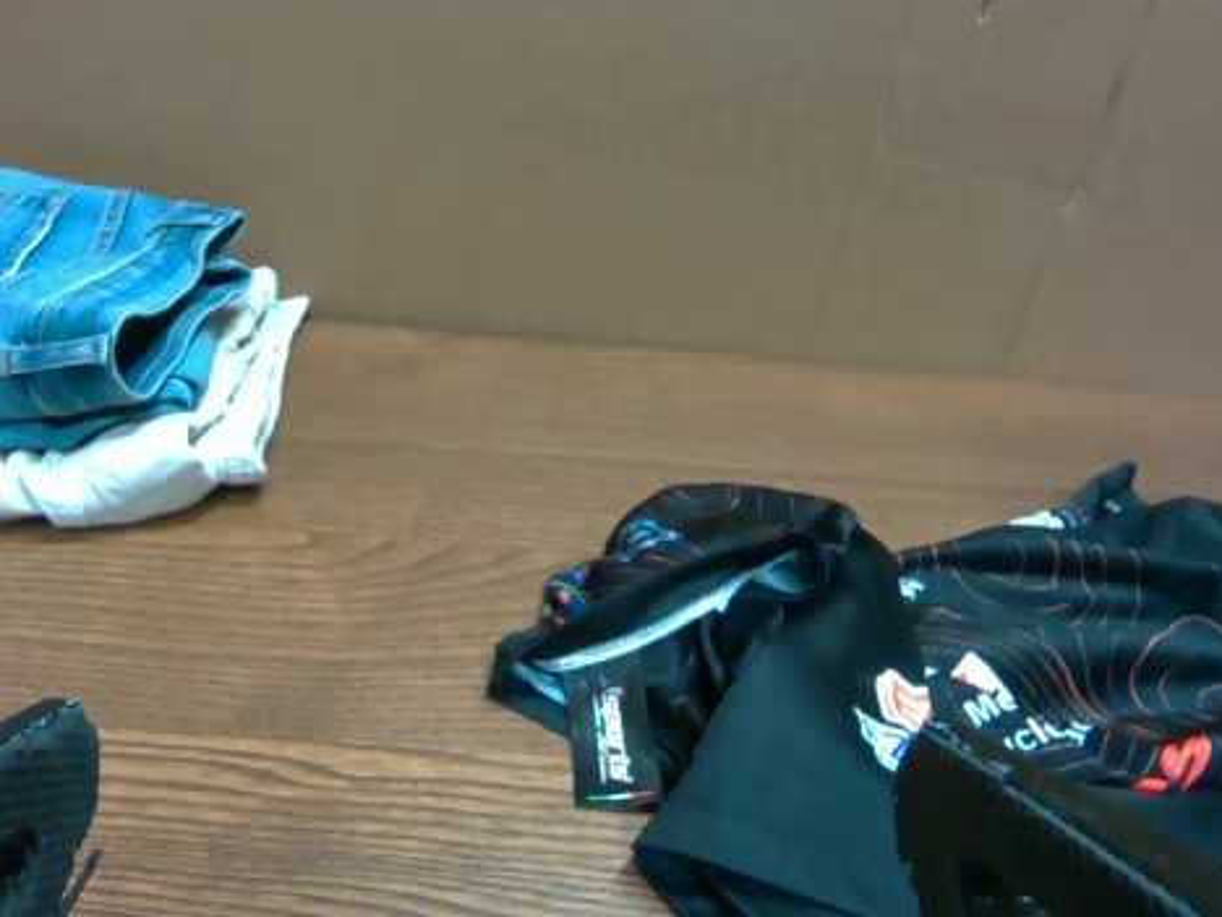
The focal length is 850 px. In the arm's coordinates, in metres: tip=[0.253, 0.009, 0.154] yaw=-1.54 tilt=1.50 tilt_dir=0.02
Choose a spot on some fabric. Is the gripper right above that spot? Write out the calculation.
Fabric: at (1079, 630)
Going straight down, the gripper lands: below the image
Error right in the image ≈ 0.252 m
Error up in the image ≈ 0.199 m
Image right, in the arm's axes = (cos(yaw), sin(yaw)) = (cos(-1.54), sin(-1.54)) = (0.031, -1.000)
Image up, in the arm's axes = (-sin(yaw), cos(yaw)) = (1.000, 0.031)
Move = error right × image right + error up × image up = 0.252 × (0.031, -1.000) + 0.199 × (1.000, 0.031) = (0.207, -0.246) m
New position = tip + move = (0.253, 0.009) + (0.207, -0.246) = (0.460, -0.237) m
Distance to move = √(0.207² + (-0.246)²) = 0.322 m
Lined up (within 0.02 m)? 0.322 ≥ 0.02, so no
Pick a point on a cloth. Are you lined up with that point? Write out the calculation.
Cloth: at (144, 471)
Going straight down, the gripper lands: below the image
Error right in the image ≈ -0.148 m
Error up in the image ≈ 0.255 m
Image right, in the arm's axes = (cos(yaw), sin(yaw)) = (cos(-1.54), sin(-1.54)) = (0.031, -1.000)
Image up, in the arm's axes = (-sin(yaw), cos(yaw)) = (1.000, 0.031)
Move = error right × image right + error up × image up = -0.148 × (0.031, -1.000) + 0.255 × (1.000, 0.031) = (0.250, 0.156) m
New position = tip + move = (0.253, 0.009) + (0.250, 0.156) = (0.503, 0.165) m
Distance to move = √(0.250² + 0.156²) = 0.295 m
Lined up (within 0.02 m)? 0.295 ≥ 0.02, so no
